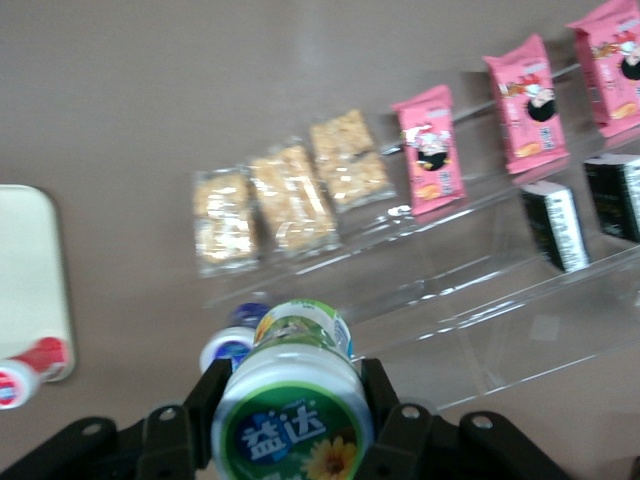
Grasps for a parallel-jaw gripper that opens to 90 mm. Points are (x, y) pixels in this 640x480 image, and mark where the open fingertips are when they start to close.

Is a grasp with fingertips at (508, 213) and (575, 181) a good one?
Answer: Yes

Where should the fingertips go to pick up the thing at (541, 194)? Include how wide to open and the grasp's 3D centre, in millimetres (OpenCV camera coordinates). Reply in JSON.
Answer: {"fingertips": [[506, 195], [573, 175]], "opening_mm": 60, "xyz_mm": [194, -49, 344]}

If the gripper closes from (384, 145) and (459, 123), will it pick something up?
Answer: Yes

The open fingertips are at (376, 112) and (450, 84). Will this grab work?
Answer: No

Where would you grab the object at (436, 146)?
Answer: [[393, 162], [456, 147]]

